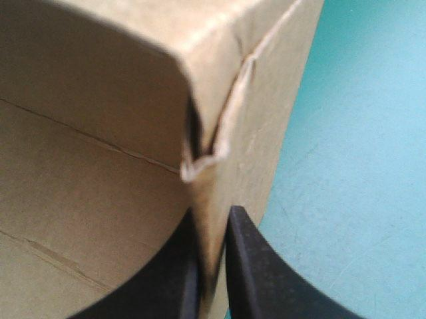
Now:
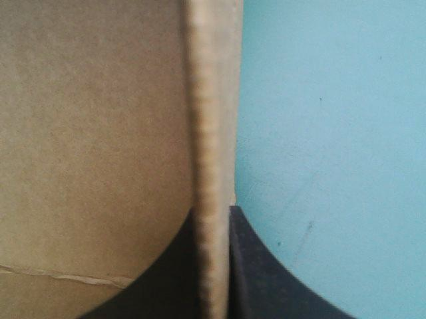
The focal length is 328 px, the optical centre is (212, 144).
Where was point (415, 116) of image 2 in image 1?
out of view
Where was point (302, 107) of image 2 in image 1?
out of view
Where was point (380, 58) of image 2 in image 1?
out of view
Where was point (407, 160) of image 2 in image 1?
out of view
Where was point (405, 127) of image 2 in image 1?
out of view
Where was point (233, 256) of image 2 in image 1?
on the gripper
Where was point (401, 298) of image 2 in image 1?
out of view
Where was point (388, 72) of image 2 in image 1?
out of view
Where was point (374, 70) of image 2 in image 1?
out of view
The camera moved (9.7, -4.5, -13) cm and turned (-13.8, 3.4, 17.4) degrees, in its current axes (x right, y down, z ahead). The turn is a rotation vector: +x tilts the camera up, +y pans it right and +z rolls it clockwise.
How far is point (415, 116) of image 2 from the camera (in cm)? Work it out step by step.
Match in image 1: out of view, so can't triangulate
Depth ≈ 36.8 cm
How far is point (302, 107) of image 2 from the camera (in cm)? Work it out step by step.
Match in image 1: out of view, so can't triangulate
Depth ≈ 38.3 cm
